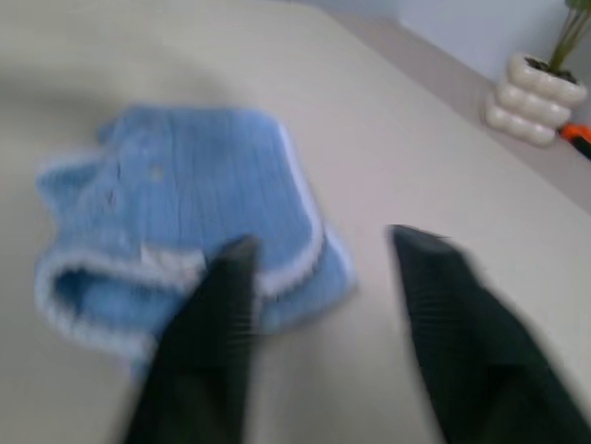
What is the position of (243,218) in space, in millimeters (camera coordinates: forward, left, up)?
(195, 25, 2)

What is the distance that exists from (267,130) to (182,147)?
0.192ft

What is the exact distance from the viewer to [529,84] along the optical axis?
1.523ft

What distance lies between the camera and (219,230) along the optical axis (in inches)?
7.21

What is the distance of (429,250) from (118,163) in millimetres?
167

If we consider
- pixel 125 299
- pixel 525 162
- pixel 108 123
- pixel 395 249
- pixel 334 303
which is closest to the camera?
pixel 395 249

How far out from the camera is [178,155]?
0.717 feet

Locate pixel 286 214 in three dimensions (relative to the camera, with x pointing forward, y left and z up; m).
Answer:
(0.205, 0.005, 0.004)

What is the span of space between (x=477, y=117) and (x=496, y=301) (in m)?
0.49

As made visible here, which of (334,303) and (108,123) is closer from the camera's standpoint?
(334,303)

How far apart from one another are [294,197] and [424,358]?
0.14m

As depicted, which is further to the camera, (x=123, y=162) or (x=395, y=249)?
(x=123, y=162)

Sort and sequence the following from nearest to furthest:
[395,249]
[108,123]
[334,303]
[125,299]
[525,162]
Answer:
[395,249] → [125,299] → [334,303] → [108,123] → [525,162]

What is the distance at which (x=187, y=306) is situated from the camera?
2.78 inches

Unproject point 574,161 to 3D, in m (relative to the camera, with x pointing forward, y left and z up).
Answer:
(0.468, -0.327, 0.071)

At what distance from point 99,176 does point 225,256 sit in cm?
13.5

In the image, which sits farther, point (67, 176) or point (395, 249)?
point (67, 176)

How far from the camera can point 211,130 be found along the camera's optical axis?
244 mm

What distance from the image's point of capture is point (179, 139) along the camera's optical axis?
0.23 m

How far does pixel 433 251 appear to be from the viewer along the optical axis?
0.08m

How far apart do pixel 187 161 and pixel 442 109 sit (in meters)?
0.37

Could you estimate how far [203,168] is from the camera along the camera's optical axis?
21.6cm

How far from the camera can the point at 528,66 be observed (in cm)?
45.8
